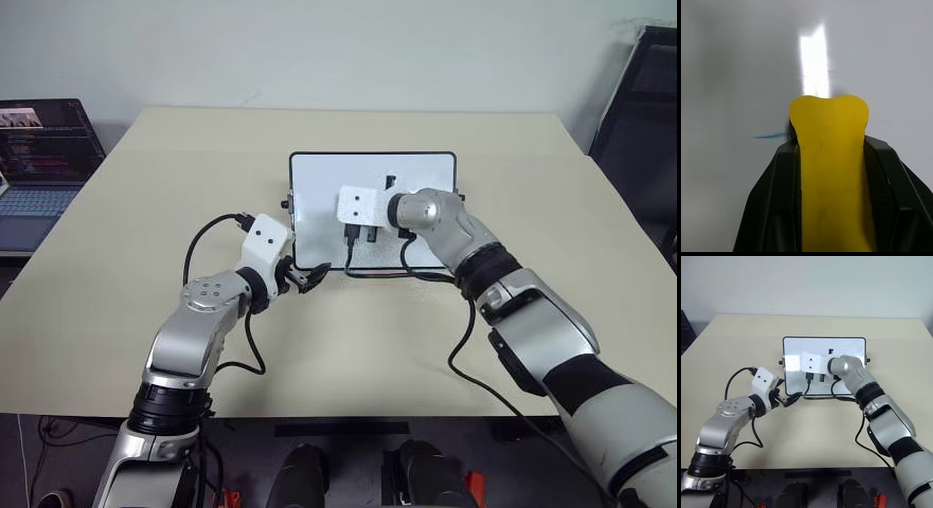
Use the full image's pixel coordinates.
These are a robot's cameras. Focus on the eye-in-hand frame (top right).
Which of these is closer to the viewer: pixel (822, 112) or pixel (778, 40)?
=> pixel (822, 112)
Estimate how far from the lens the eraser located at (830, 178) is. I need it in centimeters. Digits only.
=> 8.3
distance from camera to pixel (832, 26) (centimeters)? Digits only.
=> 13.2
